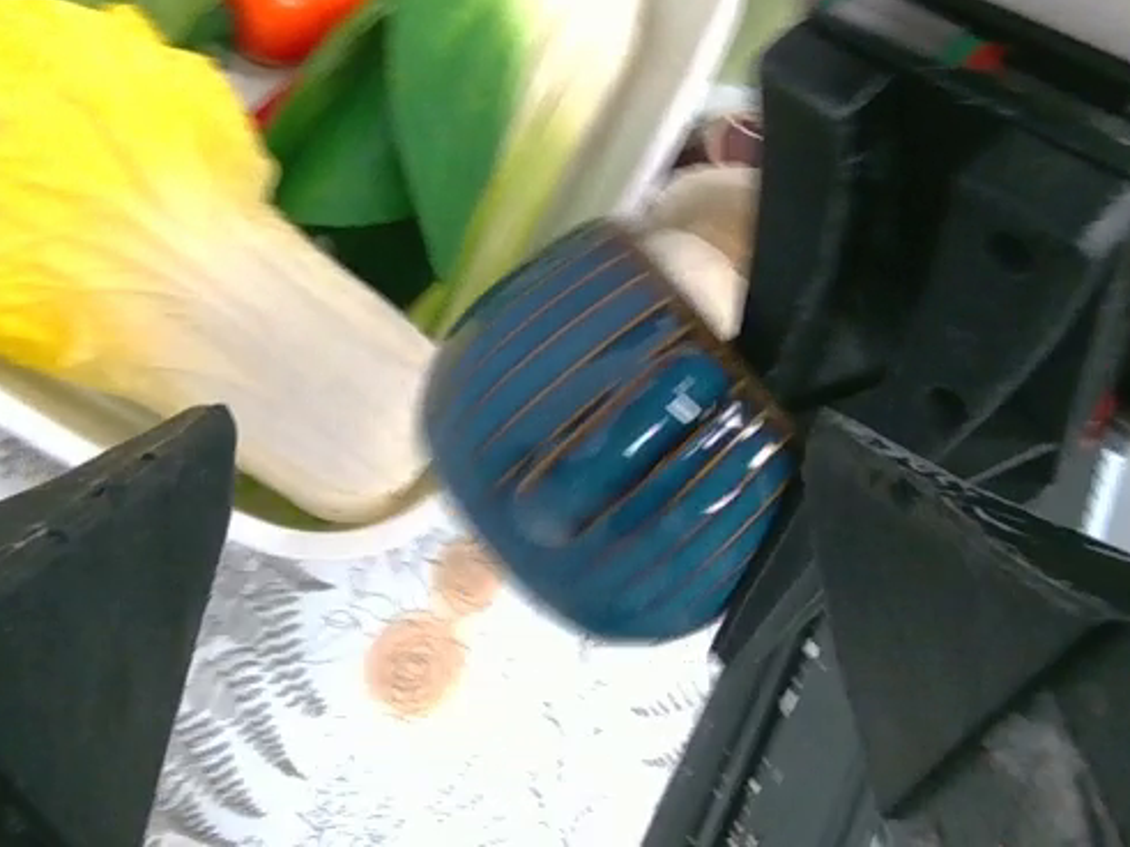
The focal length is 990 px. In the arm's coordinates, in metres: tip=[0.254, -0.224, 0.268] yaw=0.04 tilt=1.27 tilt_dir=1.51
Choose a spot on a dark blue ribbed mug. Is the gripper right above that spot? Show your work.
Dark blue ribbed mug: pixel (604, 422)
Going straight down, the gripper lands at: (426, 492)
Gap right in the picture ≈ 0.023 m
Gap up in the picture ≈ 0.007 m
Picture right, in the arm's axes = (cos(yaw), sin(yaw)) = (cos(0.04), sin(0.04)) = (0.999, 0.040)
Picture up, in the arm's axes = (-sin(yaw), cos(yaw)) = (-0.040, 0.999)
Move = gap right × picture right + gap up × picture up = 0.023 × (0.999, 0.040) + 0.007 × (-0.040, 0.999) = (0.023, 0.008) m
Target = tip + move = (0.254, -0.224) + (0.023, 0.008) = (0.277, -0.216) m
Distance to move = √(0.023² + 0.008²) = 0.024 m
Lined up (within 0.02 m)? 0.024 ≥ 0.02, so no
